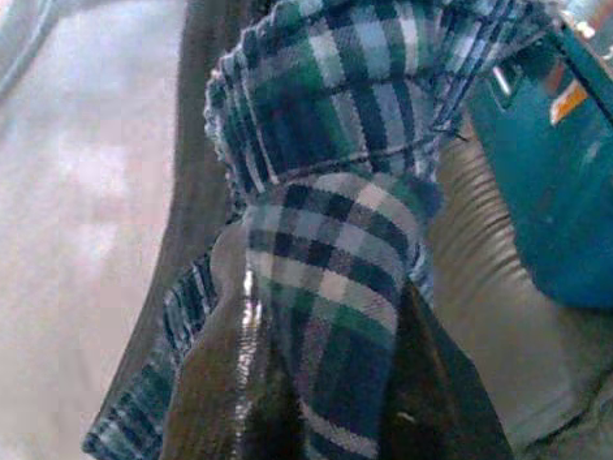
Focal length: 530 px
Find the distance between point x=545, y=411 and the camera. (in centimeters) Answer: 52.0 cm
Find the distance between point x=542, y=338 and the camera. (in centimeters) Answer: 54.0 cm
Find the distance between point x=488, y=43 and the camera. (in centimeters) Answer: 8.3 cm
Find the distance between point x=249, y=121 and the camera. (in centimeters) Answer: 7.4 cm
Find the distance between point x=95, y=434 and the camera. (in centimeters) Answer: 11.7 cm
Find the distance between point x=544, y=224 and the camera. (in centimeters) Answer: 53.5 cm
